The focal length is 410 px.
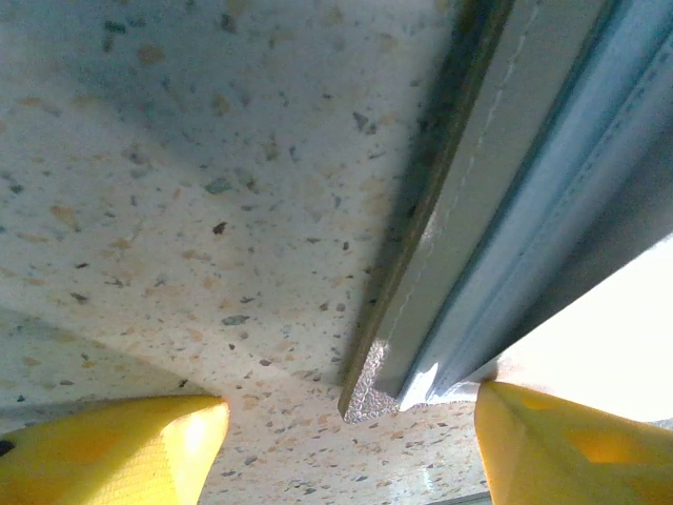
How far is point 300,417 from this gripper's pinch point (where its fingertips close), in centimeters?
1.3

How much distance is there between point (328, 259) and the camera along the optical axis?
0.228 feet

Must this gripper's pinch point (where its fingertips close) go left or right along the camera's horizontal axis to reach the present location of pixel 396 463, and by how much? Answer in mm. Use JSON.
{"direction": "right", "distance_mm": 18}

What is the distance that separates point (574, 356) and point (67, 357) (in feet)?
0.354

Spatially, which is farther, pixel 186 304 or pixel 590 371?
pixel 590 371

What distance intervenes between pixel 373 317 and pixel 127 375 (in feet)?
0.156

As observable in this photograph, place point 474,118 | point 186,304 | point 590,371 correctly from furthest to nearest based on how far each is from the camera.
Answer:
point 590,371
point 186,304
point 474,118

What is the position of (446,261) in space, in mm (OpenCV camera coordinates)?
(17, 1, 63)

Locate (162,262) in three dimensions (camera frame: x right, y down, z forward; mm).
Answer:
(-27, 2, 62)

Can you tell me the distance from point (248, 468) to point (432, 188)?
0.091 metres

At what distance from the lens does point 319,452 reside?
4.40 inches

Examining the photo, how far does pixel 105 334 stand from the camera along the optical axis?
2.71 inches

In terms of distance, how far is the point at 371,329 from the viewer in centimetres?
7.9

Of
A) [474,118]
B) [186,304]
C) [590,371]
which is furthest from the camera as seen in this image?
[590,371]

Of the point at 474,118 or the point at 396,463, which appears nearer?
the point at 474,118

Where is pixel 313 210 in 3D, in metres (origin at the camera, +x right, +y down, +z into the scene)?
(-0.003, -0.006, 0.063)

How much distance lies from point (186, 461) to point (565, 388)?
99 millimetres

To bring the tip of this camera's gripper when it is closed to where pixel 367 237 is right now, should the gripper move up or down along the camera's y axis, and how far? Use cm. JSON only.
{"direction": "up", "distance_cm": 3.7}

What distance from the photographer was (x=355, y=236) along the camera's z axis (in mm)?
68

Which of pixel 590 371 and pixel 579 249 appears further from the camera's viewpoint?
pixel 590 371

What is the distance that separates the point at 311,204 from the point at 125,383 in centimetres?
5.1

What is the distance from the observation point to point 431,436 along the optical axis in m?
0.121

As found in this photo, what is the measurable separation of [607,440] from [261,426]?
0.232ft

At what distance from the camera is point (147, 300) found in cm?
6.6

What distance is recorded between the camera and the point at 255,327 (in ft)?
0.249

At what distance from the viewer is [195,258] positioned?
0.208 feet

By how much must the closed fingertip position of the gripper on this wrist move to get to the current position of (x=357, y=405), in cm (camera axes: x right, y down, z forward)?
(0.3, 0.0, -0.2)
